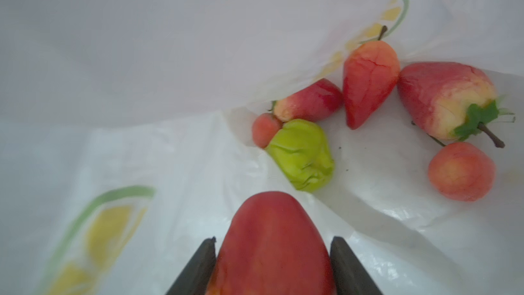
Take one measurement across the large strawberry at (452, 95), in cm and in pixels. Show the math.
Actual size ≈ 5.7 cm
Opposite edges: (447, 140), (457, 63)
Apparent size = √((457 − 447)² + (140 − 63)²) = 78 px
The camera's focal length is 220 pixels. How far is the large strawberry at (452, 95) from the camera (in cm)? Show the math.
Distance from the camera = focal length × actual size ÷ apparent size = 220 × 5.7 ÷ 78 = 16.1 cm
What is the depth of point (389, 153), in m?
0.20
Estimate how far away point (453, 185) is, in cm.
15.3
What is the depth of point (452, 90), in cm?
15.7
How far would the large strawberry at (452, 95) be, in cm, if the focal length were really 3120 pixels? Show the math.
Distance from the camera = focal length × actual size ÷ apparent size = 3120 × 5.7 ÷ 78 = 228.0 cm
